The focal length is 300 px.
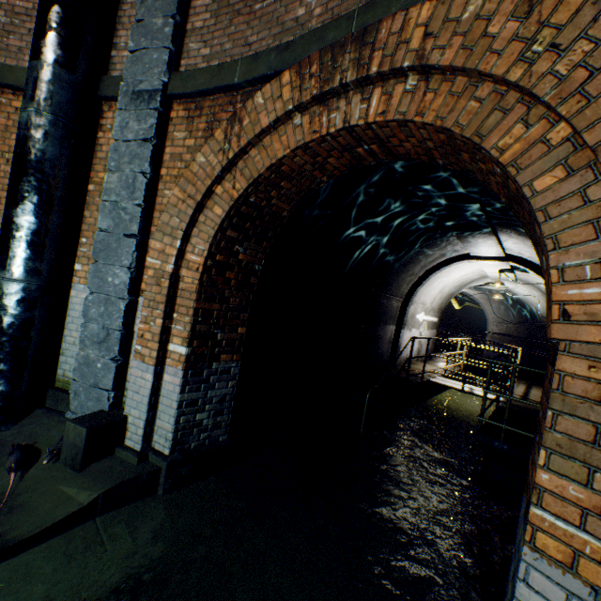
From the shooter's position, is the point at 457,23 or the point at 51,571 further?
the point at 51,571

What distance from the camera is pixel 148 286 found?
3.63 metres

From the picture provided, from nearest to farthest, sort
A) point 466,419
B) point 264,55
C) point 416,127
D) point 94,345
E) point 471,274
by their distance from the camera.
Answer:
point 416,127 < point 264,55 < point 94,345 < point 466,419 < point 471,274

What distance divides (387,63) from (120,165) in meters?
3.28

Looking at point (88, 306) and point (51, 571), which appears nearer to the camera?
point (51, 571)

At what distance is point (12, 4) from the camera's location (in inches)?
166

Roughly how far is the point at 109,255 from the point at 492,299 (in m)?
17.9

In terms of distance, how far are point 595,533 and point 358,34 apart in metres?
3.43

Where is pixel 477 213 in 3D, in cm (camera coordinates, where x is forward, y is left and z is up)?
(546, -322, 158)

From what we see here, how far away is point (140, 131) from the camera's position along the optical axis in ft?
12.1

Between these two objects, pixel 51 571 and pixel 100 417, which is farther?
pixel 100 417

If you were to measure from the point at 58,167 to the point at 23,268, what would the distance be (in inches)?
50.9

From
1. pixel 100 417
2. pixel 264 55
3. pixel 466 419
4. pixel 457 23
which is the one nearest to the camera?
pixel 457 23

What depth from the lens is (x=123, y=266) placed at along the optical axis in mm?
3678

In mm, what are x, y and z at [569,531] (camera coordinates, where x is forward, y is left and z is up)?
(1347, -1206, -1037)

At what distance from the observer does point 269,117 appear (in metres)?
2.98

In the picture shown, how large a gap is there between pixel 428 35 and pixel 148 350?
3.89 m

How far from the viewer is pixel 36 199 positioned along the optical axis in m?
3.58

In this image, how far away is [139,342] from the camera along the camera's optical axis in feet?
11.9

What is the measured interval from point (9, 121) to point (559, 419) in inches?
266

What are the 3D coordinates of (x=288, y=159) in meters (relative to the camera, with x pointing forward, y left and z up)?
(3.10, 0.12, 1.46)

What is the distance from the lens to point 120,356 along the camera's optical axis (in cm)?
368

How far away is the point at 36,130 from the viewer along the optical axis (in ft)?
11.6
